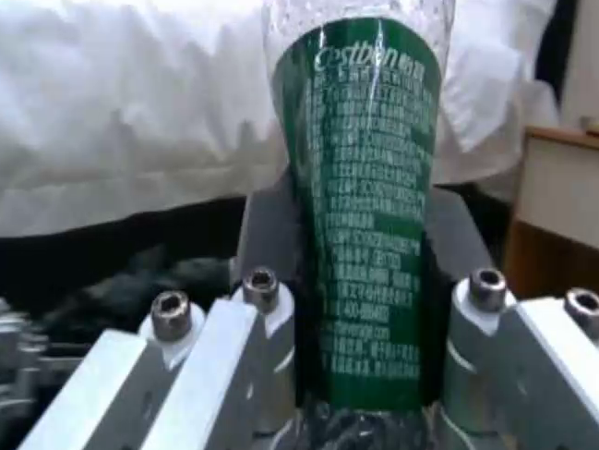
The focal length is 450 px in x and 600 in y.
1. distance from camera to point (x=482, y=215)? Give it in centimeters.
approximately 108.0 centimeters
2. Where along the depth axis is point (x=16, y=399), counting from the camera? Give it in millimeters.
approximately 199 millimeters
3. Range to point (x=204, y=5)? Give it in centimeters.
approximately 59.3 centimeters
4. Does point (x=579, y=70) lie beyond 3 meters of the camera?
no
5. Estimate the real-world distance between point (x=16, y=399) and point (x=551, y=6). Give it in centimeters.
approximately 139.3 centimeters
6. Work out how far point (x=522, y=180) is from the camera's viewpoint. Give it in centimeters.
approximately 100.3 centimeters
